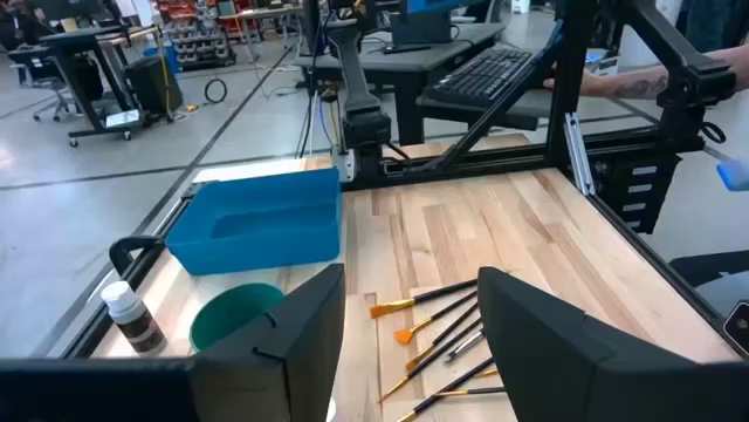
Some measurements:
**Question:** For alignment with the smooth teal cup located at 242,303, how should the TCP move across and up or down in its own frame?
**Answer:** The gripper should go 14.1 centimetres to the left and 14.9 centimetres down.

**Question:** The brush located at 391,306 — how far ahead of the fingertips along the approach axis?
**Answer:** About 31.3 centimetres along the axis.

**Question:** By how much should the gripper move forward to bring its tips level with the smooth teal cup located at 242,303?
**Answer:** About 21.7 centimetres, forward only.

